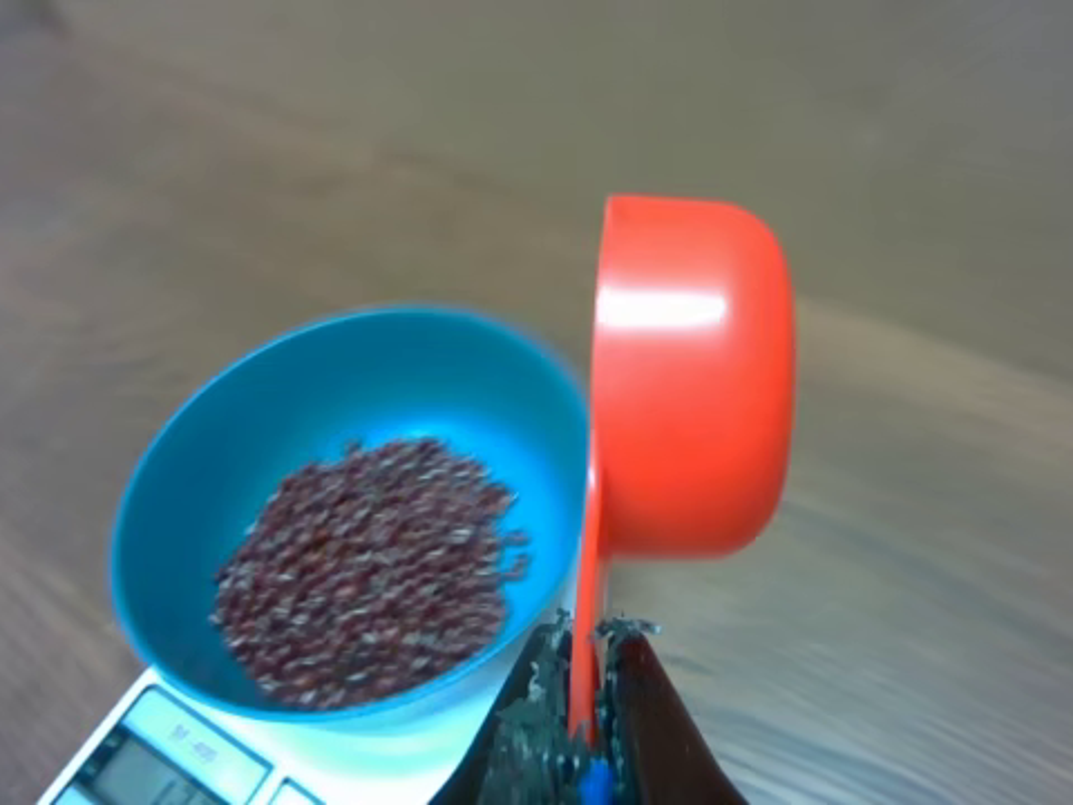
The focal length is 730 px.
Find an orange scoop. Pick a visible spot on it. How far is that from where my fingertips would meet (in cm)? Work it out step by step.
Where the fingertips would meet: at (605, 665), depth ≈ 9.5 cm
Orange scoop: at (694, 332), depth ≈ 9.7 cm
Ahead = object depth − fingertip depth = 9.7 − 9.5 = 0.2 cm
Right of the fingertips ≈ 1.2 cm
Down from the fingertips ≈ -4.4 cm
Straight-line distance = √(ahead² + right² + down²) = √(0.2² + 1.2² + (-4.4)²) = 4.6 cm
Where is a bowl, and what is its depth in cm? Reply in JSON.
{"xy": [376, 376], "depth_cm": 32.3}
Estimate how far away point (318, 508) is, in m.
0.304
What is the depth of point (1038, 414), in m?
0.396
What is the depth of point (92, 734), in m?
0.299
